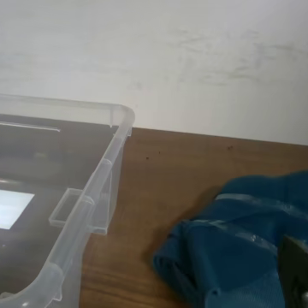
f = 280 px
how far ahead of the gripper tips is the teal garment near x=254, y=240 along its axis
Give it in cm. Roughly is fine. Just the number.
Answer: 13
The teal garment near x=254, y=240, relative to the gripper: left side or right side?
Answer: right
